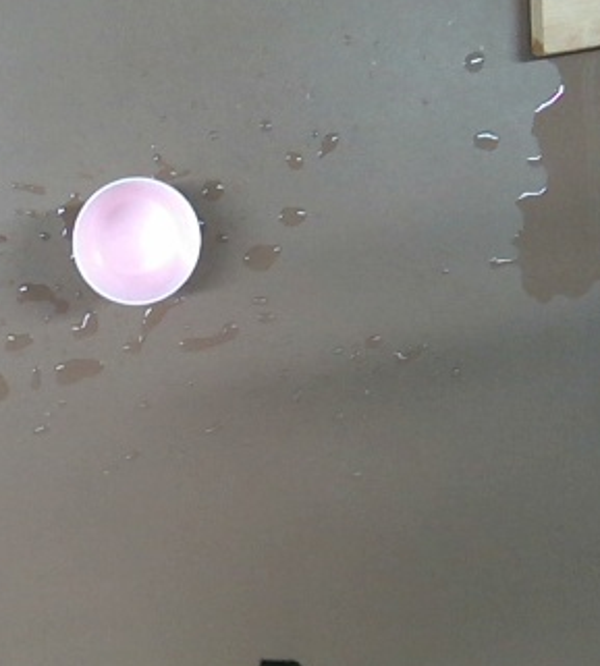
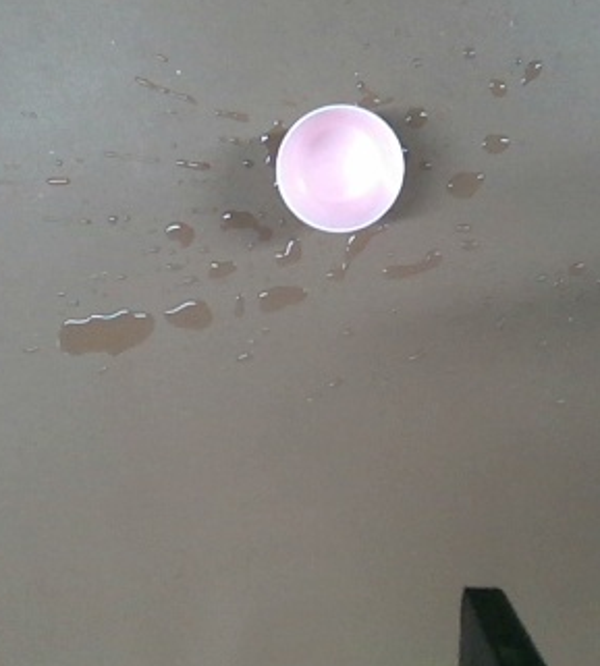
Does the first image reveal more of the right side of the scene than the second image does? Yes.
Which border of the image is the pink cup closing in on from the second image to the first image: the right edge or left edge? Left edge.
